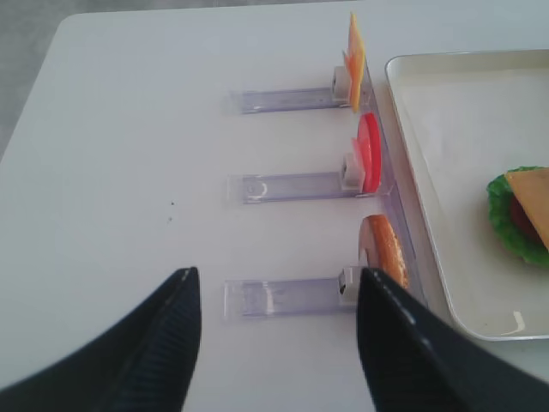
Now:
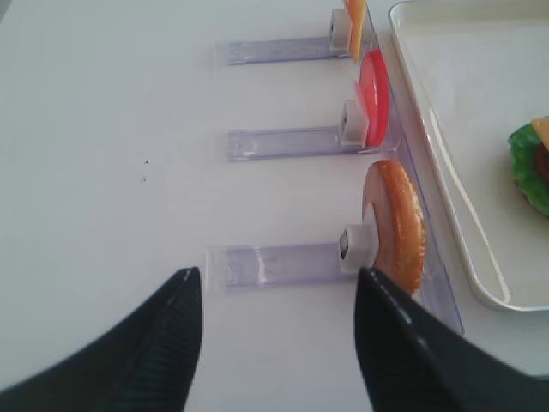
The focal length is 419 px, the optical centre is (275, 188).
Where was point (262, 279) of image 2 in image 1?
[271, 309]
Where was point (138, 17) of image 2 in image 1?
[162, 67]
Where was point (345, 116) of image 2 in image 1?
[344, 166]
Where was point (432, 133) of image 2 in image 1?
[421, 179]
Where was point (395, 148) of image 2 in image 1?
[388, 193]
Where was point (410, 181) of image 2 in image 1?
[395, 236]
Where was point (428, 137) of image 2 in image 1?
[417, 182]
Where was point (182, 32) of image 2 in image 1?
[201, 81]
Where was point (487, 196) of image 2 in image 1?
[468, 237]
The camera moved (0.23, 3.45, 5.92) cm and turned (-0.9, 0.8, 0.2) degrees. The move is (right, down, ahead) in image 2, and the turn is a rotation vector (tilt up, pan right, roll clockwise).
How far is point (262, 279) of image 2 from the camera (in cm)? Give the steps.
Same point in image 1: (271, 309)
Lens distortion: small
With the camera's turn undone = (271, 309) rotated by (0.9, -0.8, -0.2) degrees = (266, 302)
Parallax in y = 302 - 279 = 23 px
Pixels from centre = 302 - 188 = 114 px
Depth = (focal length × move down - pixels from centre × move ahead) / parallax = (419 × 3.45 - 114 × 5.92) / 23 = (1445.55 - 674.88) / 23 = 770.67 / 23 = 33.5 cm
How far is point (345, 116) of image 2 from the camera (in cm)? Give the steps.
Same point in image 1: (344, 166)
Lens distortion: small
With the camera's turn undone = (344, 166) rotated by (0.9, -0.8, -0.2) degrees = (338, 159)
Parallax in y = 159 - 116 = 43 px
Pixels from centre = 159 - 188 = -29 px
Depth = (focal length × move down - pixels from centre × move ahead) / parallax = (419 × 3.45 - (-29) × 5.92) / 43 = (1445.55 - (-171.68)) / 43 = 1617.23 / 43 = 37.6 cm
